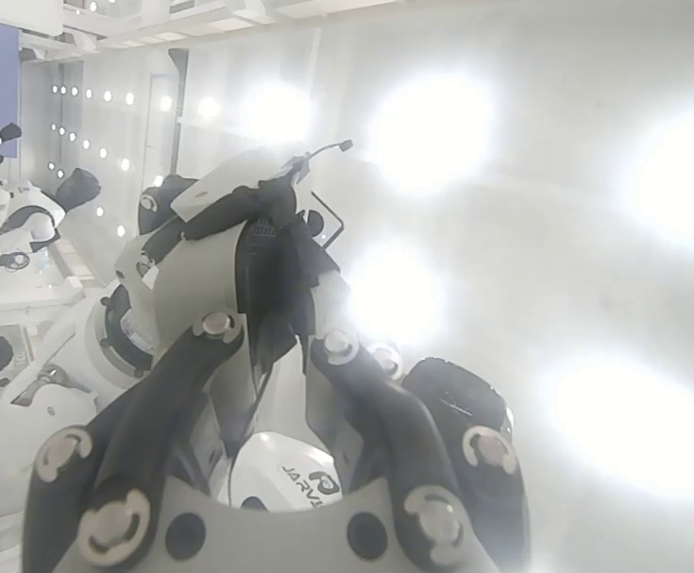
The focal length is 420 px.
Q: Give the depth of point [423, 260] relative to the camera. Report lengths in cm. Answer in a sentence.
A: Point [423, 260] appears at a camera distance of 465.6cm.
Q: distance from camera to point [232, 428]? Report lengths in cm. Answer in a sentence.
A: The estimated depth of point [232, 428] from the camera is 9.7cm.
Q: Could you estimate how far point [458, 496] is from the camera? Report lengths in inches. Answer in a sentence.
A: Seen from the camera, point [458, 496] lies at a depth of 2.9in.
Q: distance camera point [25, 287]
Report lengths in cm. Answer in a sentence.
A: Point [25, 287] appears at a camera distance of 572.8cm.
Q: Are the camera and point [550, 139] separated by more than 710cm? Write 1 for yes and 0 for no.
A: 0
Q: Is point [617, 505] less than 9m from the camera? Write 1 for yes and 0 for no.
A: 1
